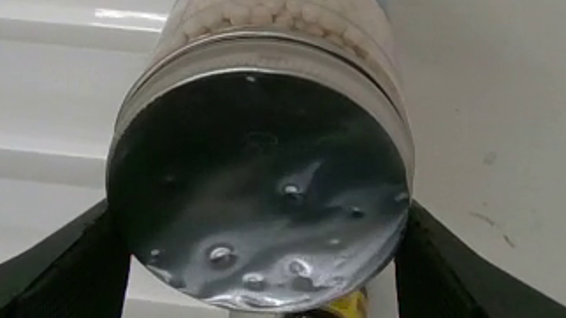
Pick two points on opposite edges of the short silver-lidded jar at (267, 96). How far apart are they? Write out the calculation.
Physical size ≈ 5.6 cm
Endpoints: (162, 41), (412, 173)
Size in the image = √((412 − 162)² + (173 − 41)²) = 283 px
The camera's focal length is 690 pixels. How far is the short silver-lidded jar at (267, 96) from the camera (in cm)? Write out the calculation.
Distance from the camera = focal length × physical size / size in the image = 690 × 5.6 / 283 = 13.7 cm
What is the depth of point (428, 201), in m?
0.394
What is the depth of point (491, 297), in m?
0.090
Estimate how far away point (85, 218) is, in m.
0.129
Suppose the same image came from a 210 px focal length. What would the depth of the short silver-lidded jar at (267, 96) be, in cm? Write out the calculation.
Distance from the camera = focal length × physical size / size in the image = 210 × 5.6 / 283 = 4.2 cm
